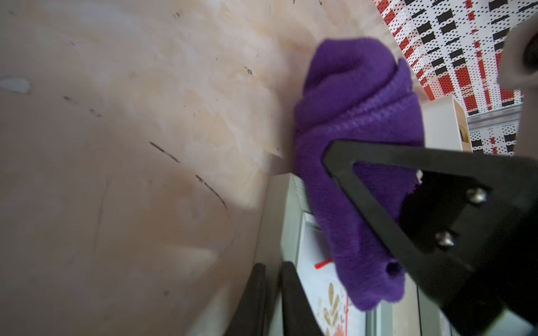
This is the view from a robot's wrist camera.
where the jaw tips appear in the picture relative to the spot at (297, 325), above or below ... above
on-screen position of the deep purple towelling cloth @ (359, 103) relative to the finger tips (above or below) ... above
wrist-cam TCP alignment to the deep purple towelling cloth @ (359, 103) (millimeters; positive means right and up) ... 52, 69
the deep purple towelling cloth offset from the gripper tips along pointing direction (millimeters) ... 51
